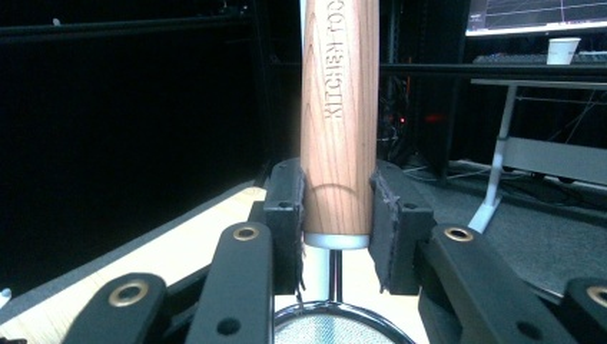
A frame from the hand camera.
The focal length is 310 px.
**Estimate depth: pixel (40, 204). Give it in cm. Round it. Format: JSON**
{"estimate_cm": 95}

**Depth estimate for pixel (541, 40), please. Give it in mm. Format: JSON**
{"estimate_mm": 1240}

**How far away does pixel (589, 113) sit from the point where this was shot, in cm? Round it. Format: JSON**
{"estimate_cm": 131}

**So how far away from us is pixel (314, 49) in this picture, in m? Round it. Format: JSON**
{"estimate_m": 0.09}

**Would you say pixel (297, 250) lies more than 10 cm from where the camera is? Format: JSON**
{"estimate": false}

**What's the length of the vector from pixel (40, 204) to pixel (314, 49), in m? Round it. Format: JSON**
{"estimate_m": 1.18}

